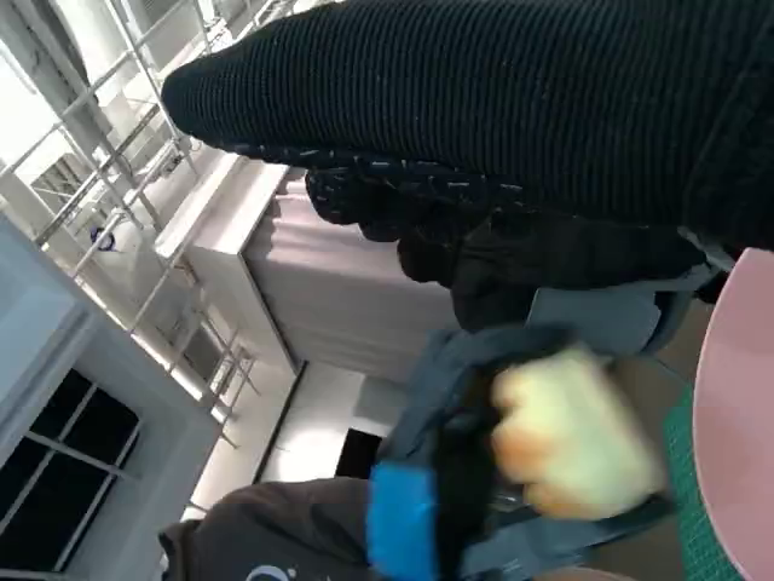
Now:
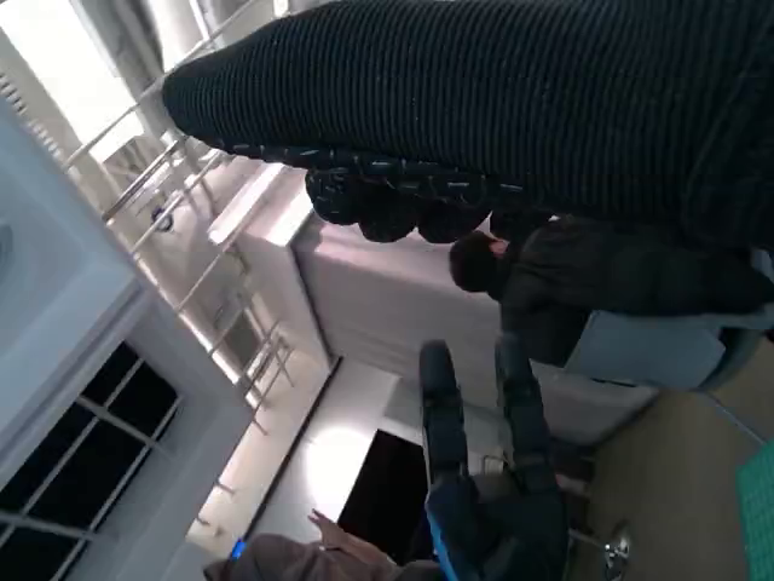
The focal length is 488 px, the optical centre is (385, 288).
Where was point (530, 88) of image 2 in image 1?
on the gripper
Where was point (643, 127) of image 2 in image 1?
on the gripper
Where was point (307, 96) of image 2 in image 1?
on the gripper
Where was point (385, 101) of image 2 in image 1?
on the gripper
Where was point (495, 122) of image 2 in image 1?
on the gripper
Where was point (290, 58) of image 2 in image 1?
on the gripper
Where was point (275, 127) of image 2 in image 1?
on the gripper
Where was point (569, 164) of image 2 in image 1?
on the gripper
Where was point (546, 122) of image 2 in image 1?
on the gripper
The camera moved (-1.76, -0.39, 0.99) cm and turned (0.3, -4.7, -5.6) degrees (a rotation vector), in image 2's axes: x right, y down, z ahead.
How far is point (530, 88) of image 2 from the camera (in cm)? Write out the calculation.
In image 1: it moves with the camera, so can't triangulate
Estimated depth ≈ 5.6 cm
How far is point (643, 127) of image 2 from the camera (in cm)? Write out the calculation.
In image 1: it moves with the camera, so can't triangulate
Estimated depth ≈ 5.2 cm
